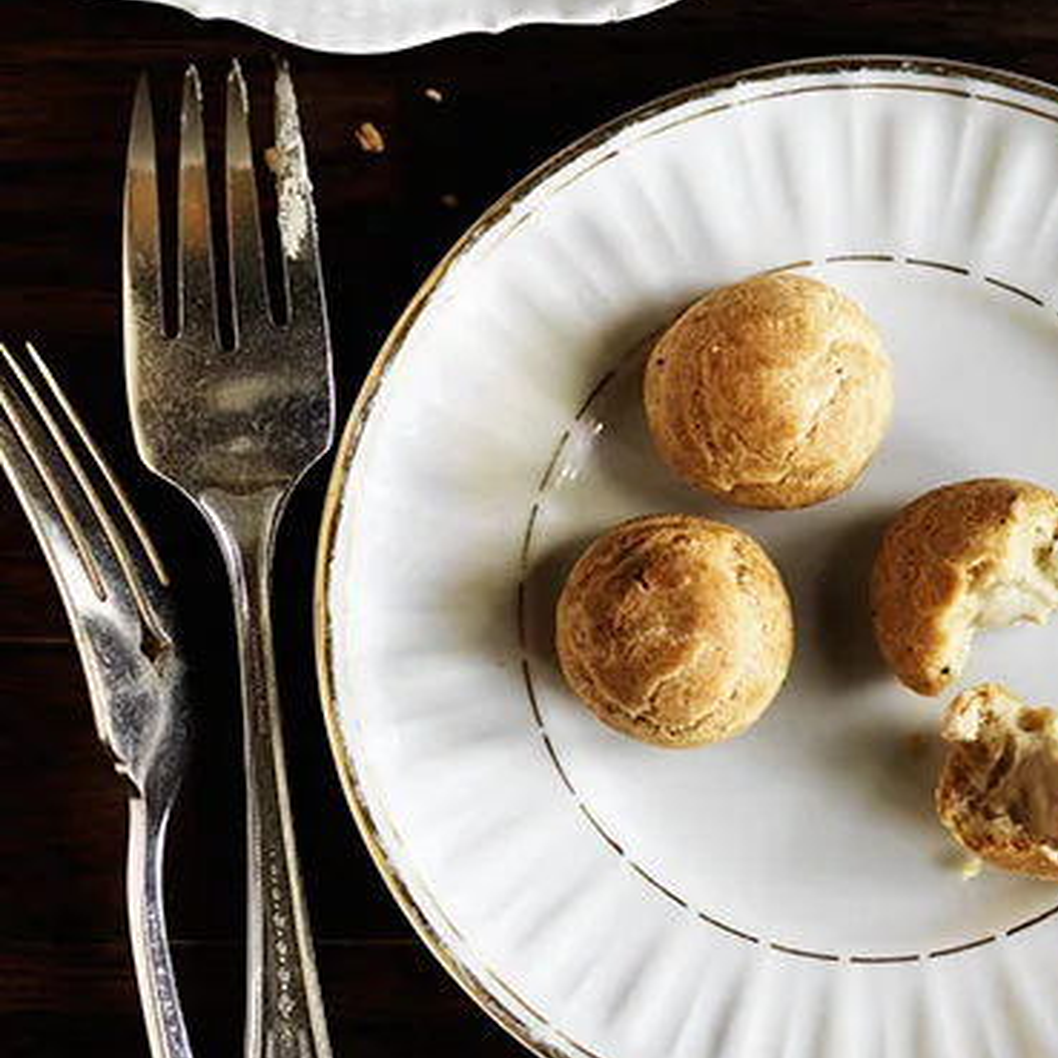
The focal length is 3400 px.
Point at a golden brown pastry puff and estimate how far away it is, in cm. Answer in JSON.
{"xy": [769, 391], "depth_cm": 58.0}
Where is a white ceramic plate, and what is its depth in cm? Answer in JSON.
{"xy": [818, 812], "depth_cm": 61.5}
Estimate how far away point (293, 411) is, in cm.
60.6
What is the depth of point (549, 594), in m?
0.611
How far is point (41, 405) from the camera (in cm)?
61.2
